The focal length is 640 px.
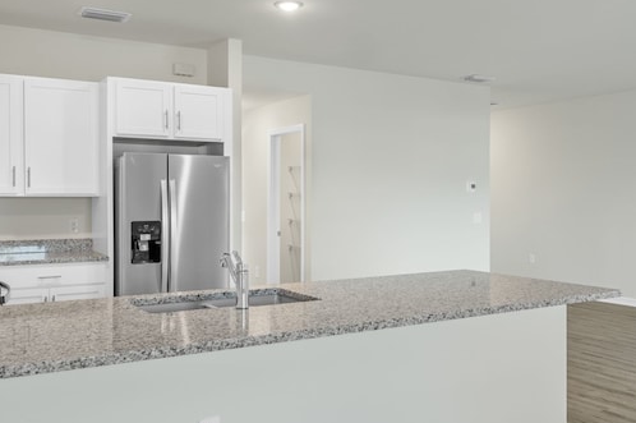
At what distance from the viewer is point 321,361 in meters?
2.44

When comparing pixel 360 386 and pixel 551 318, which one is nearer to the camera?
pixel 360 386

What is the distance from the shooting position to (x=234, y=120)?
5083 mm

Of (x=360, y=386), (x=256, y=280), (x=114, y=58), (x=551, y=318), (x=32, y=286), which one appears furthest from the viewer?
(x=256, y=280)

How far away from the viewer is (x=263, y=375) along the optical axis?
2311mm

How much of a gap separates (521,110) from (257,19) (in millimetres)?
5549

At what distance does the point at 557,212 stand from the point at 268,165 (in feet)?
12.8

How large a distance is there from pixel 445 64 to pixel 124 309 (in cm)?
455

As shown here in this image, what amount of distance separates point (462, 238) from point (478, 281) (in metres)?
4.26

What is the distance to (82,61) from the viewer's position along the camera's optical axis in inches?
193

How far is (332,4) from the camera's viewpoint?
13.7 ft

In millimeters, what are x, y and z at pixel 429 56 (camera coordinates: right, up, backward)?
(1008, 1394, -5774)

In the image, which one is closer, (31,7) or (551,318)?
(551,318)

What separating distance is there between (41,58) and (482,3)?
10.4 ft

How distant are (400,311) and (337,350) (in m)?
0.29

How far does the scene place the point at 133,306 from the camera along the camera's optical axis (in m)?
2.54

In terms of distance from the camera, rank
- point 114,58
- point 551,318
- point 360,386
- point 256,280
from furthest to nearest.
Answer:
1. point 256,280
2. point 114,58
3. point 551,318
4. point 360,386

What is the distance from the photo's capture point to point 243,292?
8.16 feet

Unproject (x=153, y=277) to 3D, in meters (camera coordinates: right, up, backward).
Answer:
(-1.13, -0.46, -4.45)

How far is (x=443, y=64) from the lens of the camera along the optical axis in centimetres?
613

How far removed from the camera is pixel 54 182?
4.48 m

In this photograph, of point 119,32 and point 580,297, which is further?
point 119,32

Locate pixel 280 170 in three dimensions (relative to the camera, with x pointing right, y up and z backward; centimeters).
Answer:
(-45, 49, -763)
